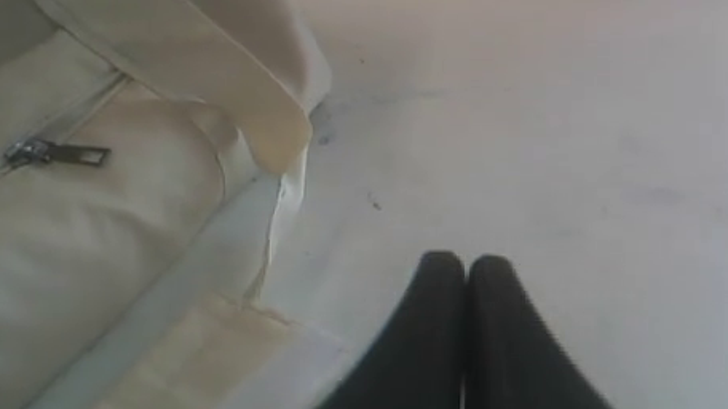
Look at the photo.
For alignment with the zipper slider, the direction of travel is left.
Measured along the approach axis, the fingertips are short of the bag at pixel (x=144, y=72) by ten inches.
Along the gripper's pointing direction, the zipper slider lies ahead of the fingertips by eight inches.
